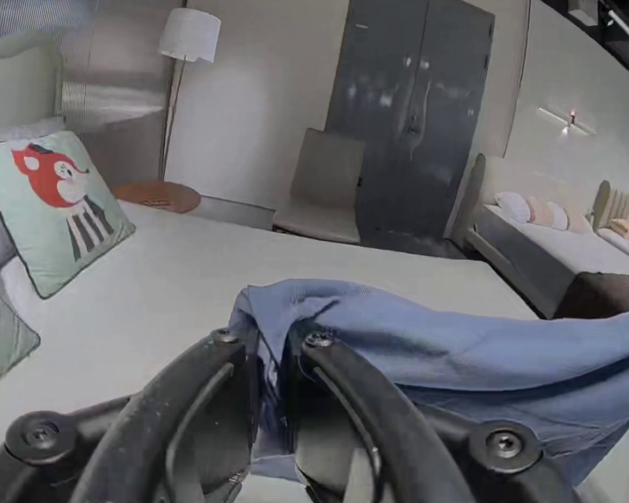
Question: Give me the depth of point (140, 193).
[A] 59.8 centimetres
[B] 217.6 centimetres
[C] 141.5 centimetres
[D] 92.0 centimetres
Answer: C

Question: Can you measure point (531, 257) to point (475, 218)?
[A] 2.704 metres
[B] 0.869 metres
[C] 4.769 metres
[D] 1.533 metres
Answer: B

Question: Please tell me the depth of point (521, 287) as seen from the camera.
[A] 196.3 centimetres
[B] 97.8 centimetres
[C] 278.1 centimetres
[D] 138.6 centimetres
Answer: A

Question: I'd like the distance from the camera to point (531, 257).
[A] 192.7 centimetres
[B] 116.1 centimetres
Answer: A

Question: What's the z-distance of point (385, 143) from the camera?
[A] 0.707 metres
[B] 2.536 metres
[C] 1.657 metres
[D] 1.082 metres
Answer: B

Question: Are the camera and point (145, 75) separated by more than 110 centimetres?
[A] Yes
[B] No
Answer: A

